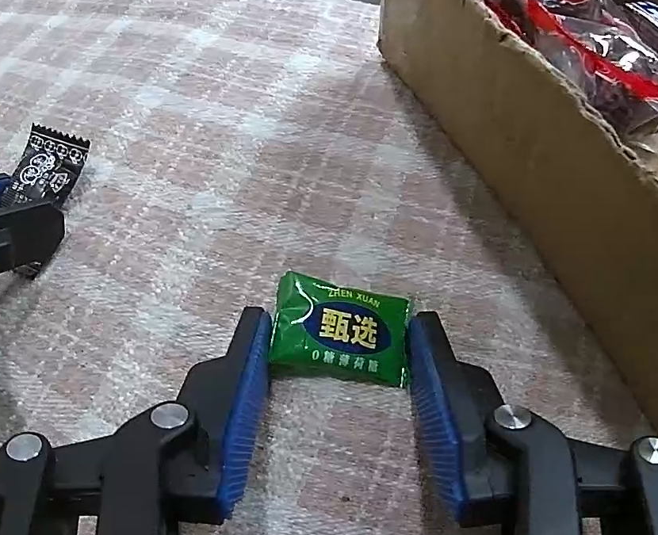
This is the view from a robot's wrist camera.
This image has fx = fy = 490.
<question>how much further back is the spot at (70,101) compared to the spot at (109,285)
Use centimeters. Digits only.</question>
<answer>3.6</answer>
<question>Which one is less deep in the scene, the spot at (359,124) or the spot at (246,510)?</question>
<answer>spot at (246,510)</answer>
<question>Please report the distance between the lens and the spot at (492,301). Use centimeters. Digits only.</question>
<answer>13.2</answer>
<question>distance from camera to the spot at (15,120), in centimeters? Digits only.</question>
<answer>16.7</answer>
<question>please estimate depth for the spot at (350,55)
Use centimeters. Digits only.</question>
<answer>18.1</answer>
